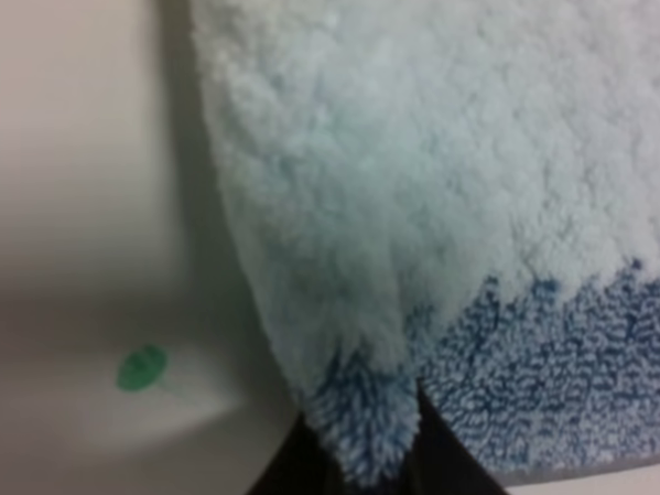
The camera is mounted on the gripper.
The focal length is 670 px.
Q: How far is the spot at pixel (x=83, y=142) from where the picture was taken?
A: About 9.7 centimeters.
Q: I want to know how far the spot at pixel (x=20, y=245) is from the camera.
A: About 10.0 centimeters.
Q: How far does the camera sit from the spot at pixel (x=476, y=196)?
A: About 10.4 centimeters.
Q: What's the camera depth reading for the spot at pixel (x=258, y=384)?
A: About 12.3 centimeters.
Q: Can you tell how far the spot at pixel (x=147, y=271) is from the camera?
A: About 10.8 centimeters.
Q: Work out how far the spot at pixel (x=580, y=187) is from the camera's viewpoint.
A: About 11.0 centimeters.
